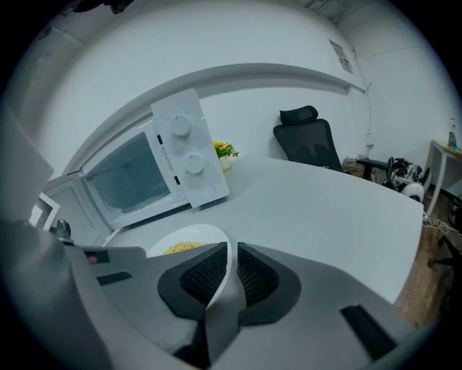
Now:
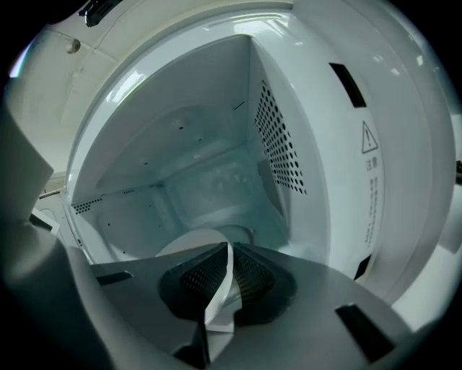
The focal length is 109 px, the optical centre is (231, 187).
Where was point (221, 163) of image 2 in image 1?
hidden
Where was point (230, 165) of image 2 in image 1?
hidden
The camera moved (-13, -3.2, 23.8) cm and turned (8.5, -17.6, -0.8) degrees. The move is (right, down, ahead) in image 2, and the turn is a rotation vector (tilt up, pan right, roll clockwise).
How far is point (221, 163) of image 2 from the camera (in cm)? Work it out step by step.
Same point in image 1: hidden, so can't triangulate
Depth by eye ~ 28.7 cm
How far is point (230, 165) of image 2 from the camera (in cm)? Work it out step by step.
Same point in image 1: hidden, so can't triangulate
Depth by eye ~ 28.5 cm
